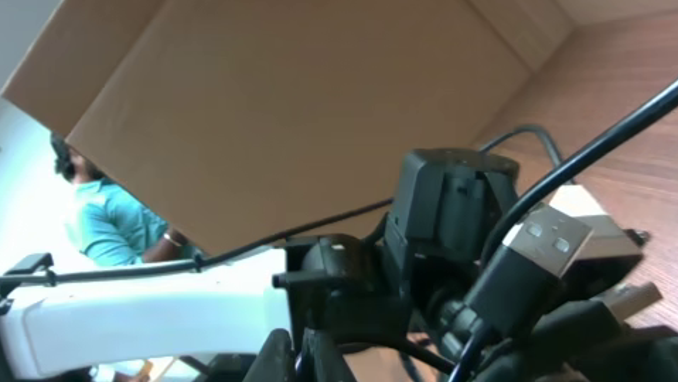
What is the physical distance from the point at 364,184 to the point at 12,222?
2022 mm

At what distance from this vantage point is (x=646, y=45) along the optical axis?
67.6 centimetres

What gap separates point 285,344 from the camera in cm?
8.3

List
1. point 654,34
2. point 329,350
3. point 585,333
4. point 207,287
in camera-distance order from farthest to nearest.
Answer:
1. point 654,34
2. point 207,287
3. point 585,333
4. point 329,350

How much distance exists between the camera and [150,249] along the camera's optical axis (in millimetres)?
1472

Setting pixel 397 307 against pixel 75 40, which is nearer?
pixel 397 307

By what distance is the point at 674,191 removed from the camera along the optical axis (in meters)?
0.490

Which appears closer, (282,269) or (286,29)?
(282,269)

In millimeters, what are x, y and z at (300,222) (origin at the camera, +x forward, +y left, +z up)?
(894, 76, -62)

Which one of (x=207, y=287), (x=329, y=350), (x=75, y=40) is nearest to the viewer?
(x=329, y=350)

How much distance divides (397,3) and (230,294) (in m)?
0.696

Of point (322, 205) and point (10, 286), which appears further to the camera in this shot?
point (322, 205)

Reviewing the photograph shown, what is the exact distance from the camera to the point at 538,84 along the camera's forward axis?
0.841m

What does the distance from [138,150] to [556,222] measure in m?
0.810

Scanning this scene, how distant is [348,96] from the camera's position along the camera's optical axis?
2.769 ft

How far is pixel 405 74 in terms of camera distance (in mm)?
845

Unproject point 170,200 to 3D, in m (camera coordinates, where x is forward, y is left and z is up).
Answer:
(0.866, 0.327, -0.018)

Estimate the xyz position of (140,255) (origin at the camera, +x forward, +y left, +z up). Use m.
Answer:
(1.469, 0.654, -0.213)

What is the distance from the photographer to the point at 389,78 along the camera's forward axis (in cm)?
84.4

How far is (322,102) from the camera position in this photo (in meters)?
0.842

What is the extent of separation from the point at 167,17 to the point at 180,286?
0.666 meters

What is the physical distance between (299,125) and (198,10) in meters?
0.270

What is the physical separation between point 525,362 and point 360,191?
0.696 meters
